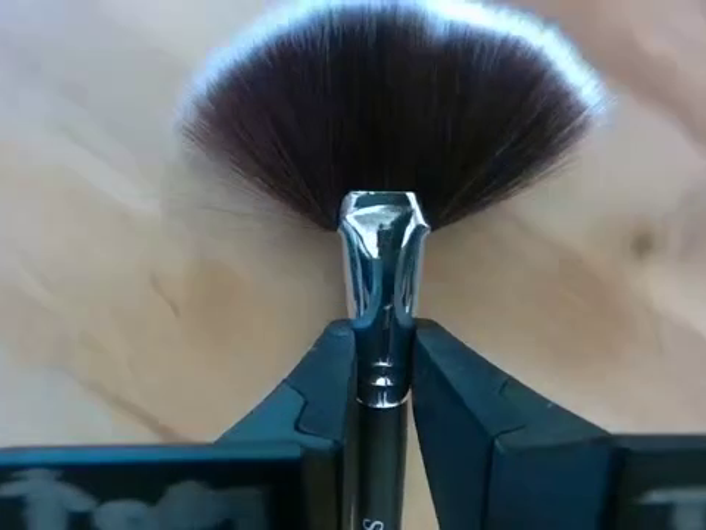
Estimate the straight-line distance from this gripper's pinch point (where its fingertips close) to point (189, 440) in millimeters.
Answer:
52

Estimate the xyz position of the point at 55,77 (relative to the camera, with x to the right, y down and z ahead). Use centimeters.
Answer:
(-5.8, -3.7, 9.1)

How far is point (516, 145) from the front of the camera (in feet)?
0.296

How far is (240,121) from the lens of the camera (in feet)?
0.300

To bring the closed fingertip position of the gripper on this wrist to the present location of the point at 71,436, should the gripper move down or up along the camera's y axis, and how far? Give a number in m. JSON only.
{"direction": "down", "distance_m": 0.022}

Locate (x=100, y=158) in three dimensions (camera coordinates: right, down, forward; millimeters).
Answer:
(-51, -21, 95)

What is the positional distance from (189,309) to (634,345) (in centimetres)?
9.6

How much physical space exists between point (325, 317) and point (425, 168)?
0.121 ft

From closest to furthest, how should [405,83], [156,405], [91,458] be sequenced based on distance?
[91,458] < [405,83] < [156,405]

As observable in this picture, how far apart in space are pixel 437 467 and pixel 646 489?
0.050m

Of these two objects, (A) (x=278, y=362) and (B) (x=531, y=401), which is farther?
(A) (x=278, y=362)

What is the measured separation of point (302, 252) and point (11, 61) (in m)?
0.067

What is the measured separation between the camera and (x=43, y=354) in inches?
4.14

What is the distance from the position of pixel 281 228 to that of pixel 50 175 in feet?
0.158

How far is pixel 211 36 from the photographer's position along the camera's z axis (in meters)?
0.089

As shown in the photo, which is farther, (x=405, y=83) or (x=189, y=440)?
(x=189, y=440)

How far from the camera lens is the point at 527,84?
88 millimetres

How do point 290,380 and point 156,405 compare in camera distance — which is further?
point 156,405

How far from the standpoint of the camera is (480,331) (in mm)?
103

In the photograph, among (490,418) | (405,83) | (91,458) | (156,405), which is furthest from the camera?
(156,405)

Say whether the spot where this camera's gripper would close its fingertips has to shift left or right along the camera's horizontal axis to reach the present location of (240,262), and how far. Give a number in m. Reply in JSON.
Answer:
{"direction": "left", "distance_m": 0.032}

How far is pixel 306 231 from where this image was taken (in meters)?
0.098

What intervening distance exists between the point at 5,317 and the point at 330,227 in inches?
2.94

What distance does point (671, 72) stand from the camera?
0.090 m

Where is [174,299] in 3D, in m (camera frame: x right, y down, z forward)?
(-0.038, 0.007, 0.102)

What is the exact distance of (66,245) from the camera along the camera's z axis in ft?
0.325

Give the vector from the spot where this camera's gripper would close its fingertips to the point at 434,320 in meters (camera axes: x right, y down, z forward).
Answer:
(0.009, -0.006, -0.007)
